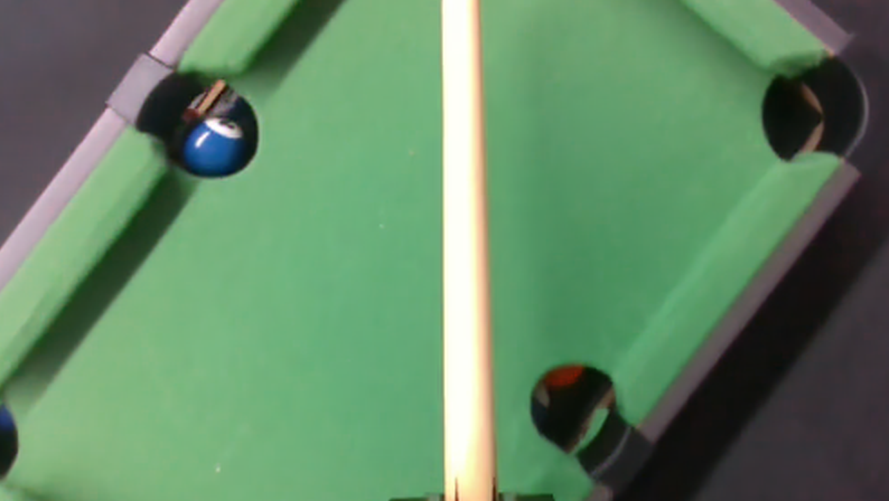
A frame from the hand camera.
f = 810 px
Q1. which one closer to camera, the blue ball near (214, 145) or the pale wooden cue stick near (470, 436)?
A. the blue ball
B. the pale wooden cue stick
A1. B. the pale wooden cue stick

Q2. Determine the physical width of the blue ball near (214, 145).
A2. 23 millimeters.

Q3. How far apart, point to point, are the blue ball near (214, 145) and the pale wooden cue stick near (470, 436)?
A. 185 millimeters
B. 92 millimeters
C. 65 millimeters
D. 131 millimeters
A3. A. 185 millimeters

